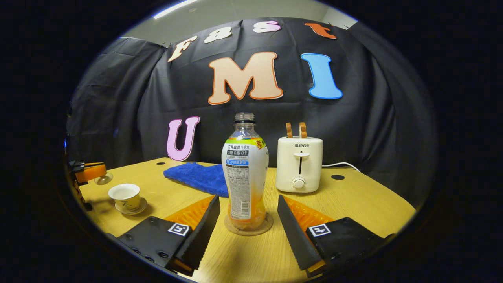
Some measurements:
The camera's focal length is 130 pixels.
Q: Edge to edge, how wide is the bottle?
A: 5.4 cm
